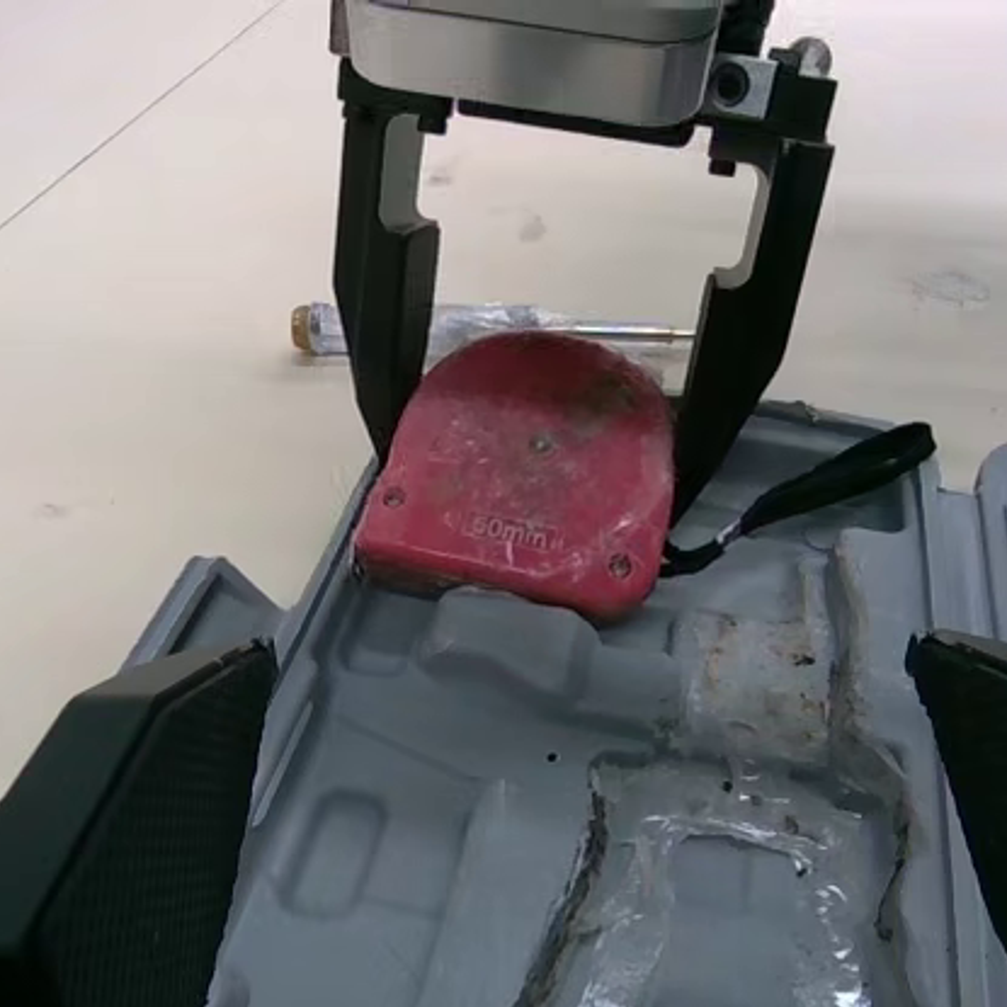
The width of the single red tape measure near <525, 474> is 5.6 cm.
